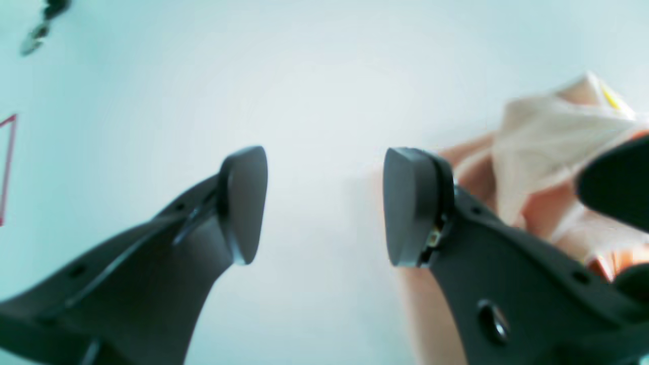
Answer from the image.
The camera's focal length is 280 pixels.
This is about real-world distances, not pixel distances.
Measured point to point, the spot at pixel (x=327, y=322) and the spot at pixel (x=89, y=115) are 33 centimeters apart.
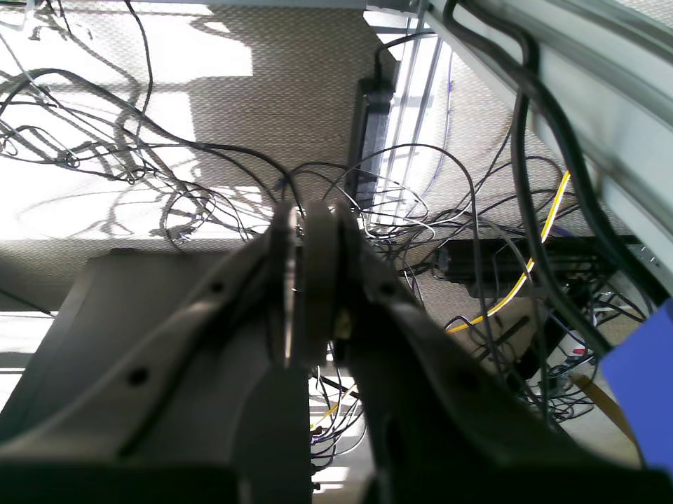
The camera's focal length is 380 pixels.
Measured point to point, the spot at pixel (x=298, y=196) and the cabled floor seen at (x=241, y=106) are 19 centimeters apart.
